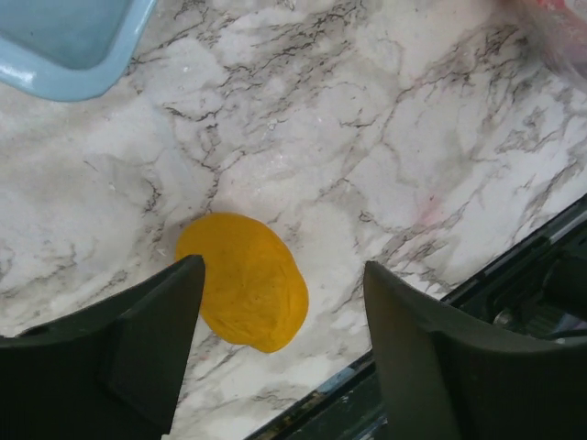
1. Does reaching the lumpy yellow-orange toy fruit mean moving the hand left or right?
Left.
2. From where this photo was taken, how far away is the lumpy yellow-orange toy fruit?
It's roughly 190 mm from the lens.
